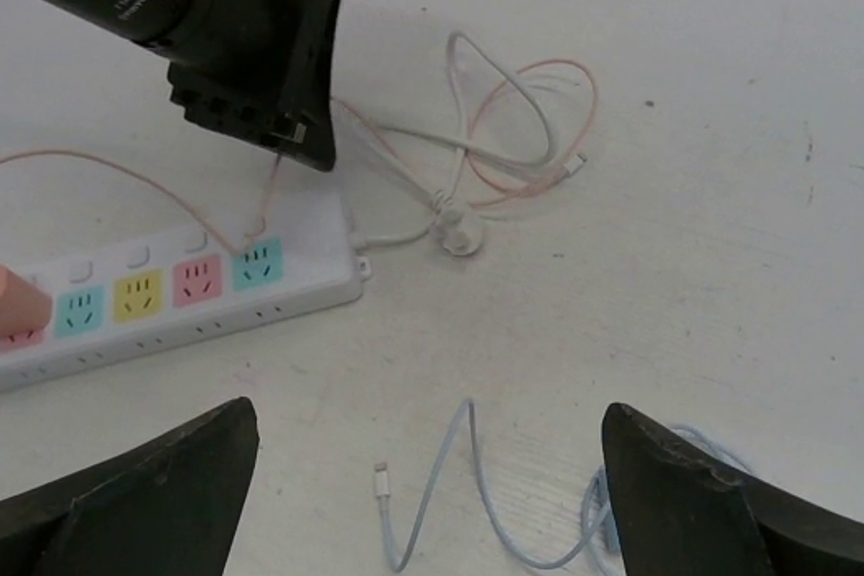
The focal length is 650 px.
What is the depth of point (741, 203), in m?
0.42
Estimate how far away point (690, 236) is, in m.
0.42
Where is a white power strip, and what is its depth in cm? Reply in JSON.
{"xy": [160, 292], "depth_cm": 42.5}
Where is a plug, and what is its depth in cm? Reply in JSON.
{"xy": [5, 305], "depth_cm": 39.8}
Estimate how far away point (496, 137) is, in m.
0.47
